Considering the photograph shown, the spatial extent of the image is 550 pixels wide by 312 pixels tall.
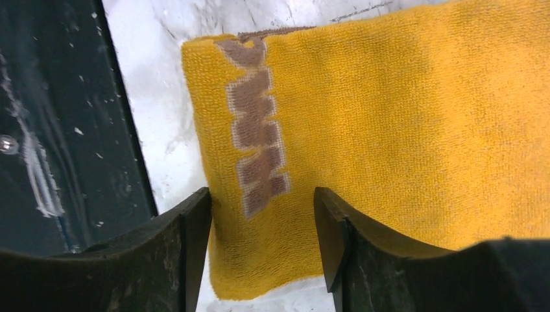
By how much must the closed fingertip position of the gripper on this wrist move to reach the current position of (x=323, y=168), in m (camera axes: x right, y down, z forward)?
(0.032, -0.013, 0.001)

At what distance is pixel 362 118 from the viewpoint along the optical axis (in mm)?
143

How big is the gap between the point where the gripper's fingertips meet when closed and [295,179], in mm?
18

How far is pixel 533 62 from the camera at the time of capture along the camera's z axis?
134mm

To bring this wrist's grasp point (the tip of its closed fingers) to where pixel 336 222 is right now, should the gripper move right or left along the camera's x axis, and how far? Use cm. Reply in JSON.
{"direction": "right", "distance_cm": 2.7}

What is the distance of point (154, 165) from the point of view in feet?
0.56

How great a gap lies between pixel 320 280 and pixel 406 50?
0.462ft

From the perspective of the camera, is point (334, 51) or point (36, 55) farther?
point (36, 55)

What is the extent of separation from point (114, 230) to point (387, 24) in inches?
7.81

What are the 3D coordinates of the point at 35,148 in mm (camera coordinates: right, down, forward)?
(-150, -6, 172)

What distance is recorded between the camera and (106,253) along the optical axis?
6.6 centimetres

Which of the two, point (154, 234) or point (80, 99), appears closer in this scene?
point (154, 234)

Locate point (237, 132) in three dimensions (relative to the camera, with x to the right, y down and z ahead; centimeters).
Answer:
(-1.6, -1.0, 11.8)

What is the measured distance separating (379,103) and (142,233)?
0.12m

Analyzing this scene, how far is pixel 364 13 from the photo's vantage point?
0.15 meters

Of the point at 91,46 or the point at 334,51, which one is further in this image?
the point at 91,46

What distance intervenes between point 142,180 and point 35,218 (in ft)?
0.26

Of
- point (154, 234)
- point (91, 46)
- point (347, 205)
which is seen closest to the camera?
point (154, 234)

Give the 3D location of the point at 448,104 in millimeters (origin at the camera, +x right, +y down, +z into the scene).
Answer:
(85, -27, 139)

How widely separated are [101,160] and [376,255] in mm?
172

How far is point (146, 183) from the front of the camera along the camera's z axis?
0.17 meters

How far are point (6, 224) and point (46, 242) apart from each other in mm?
28

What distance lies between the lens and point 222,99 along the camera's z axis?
4.37 inches

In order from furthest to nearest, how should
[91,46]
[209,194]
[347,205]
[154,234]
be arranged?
[91,46] → [209,194] → [347,205] → [154,234]

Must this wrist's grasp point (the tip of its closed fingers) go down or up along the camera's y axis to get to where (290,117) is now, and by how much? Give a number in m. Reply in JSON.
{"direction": "up", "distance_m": 0.039}

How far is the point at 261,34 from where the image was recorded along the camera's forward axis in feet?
0.48

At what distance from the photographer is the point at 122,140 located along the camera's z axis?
0.17m
